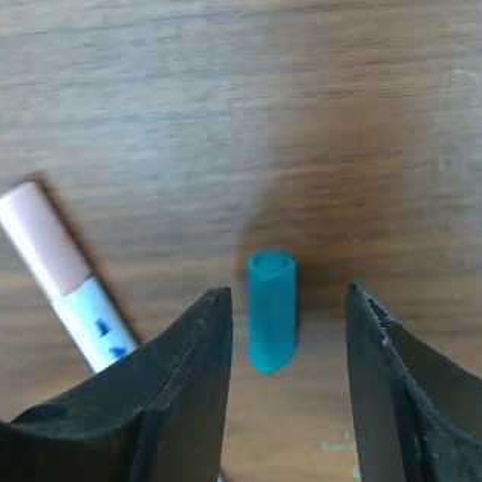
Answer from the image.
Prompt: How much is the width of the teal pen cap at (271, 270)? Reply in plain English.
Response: The real-world width of the teal pen cap at (271, 270) is close to 1.2cm.

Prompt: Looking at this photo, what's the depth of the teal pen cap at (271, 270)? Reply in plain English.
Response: Measured from the camera, the teal pen cap at (271, 270) is 15.0cm away.

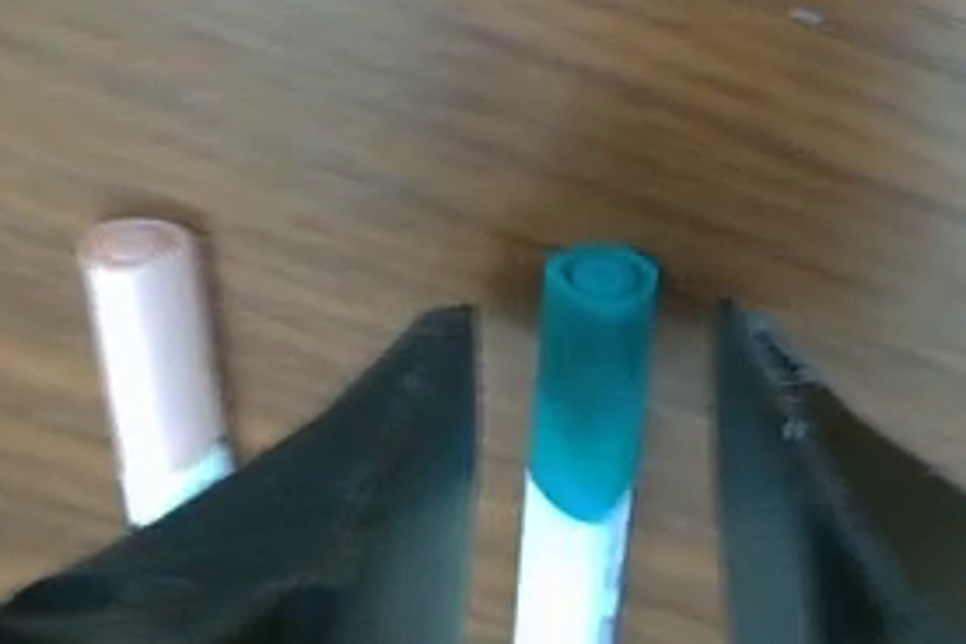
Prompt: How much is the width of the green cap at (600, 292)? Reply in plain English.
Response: The real-world width of the green cap at (600, 292) is close to 1.2cm.

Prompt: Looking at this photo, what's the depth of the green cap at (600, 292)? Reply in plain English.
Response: Measured from the camera, the green cap at (600, 292) is 14.8cm away.

